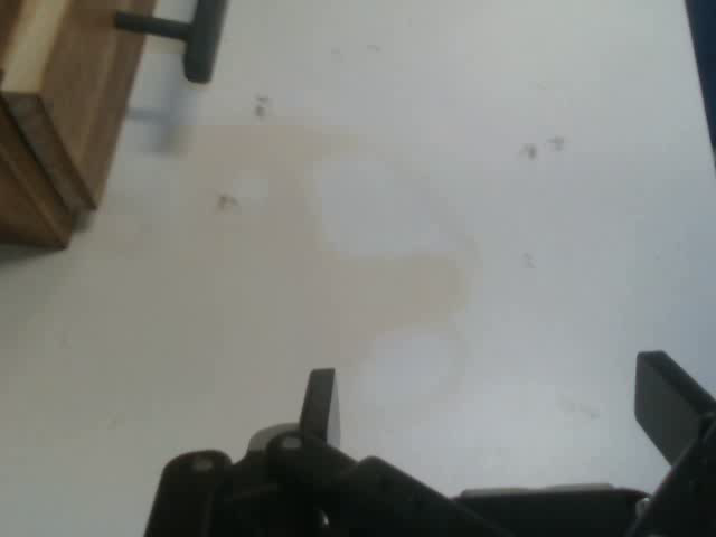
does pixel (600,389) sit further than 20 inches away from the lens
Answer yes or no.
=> No.
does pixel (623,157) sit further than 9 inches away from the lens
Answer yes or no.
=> Yes.
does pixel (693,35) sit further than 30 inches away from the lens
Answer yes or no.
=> No.
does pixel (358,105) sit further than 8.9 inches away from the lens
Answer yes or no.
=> Yes.
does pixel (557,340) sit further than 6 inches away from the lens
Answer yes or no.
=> Yes.
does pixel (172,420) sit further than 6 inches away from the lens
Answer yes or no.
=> Yes.
